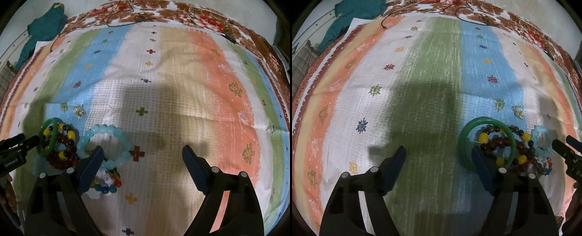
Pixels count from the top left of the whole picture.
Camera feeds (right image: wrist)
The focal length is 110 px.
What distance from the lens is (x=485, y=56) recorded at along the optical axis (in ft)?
0.664

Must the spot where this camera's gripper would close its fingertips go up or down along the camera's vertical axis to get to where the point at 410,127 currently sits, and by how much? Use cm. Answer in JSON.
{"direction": "up", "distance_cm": 2.5}

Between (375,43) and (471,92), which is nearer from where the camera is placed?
(471,92)

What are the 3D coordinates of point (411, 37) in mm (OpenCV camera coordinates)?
(-69, -206, 216)

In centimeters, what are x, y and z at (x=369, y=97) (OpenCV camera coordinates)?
(-10.5, -3.4, 14.4)

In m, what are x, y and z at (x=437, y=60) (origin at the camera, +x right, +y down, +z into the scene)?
(-0.003, -0.108, 0.184)

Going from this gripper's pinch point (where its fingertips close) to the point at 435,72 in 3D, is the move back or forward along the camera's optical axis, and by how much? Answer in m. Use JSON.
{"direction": "forward", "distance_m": 0.040}

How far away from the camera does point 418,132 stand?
13.0cm

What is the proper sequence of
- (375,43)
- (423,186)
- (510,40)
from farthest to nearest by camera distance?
1. (510,40)
2. (375,43)
3. (423,186)

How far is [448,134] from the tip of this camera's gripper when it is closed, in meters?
0.021

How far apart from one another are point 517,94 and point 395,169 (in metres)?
0.213

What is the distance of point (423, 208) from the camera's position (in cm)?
9.4

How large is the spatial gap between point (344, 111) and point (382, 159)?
108 millimetres

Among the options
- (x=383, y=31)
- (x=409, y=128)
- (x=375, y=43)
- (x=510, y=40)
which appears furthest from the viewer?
(x=510, y=40)

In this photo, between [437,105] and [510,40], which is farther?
[510,40]

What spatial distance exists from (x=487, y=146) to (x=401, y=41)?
0.915ft

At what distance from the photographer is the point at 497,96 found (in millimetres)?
157

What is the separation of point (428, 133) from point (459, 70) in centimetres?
12.0

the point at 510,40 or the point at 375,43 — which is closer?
the point at 375,43

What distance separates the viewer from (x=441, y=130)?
13.3 cm

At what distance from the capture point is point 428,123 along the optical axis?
0.135m

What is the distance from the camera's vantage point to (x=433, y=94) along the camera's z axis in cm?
15.3

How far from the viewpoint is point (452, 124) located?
13.8 centimetres

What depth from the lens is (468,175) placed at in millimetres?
116

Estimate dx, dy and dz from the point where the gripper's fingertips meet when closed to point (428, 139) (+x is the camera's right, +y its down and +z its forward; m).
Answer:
(-0.012, -0.012, -0.003)

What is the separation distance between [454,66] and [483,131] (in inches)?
4.75

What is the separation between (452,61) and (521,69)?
0.180m
